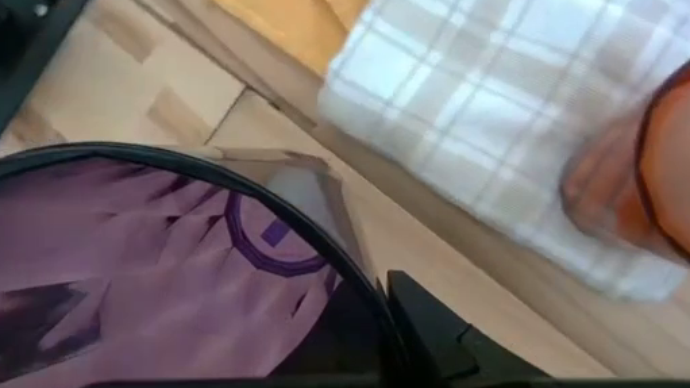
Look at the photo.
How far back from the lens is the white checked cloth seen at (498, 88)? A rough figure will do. 267 millimetres
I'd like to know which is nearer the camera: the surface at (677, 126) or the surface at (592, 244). The surface at (677, 126)
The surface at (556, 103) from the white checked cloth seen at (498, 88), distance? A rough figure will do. 35 millimetres
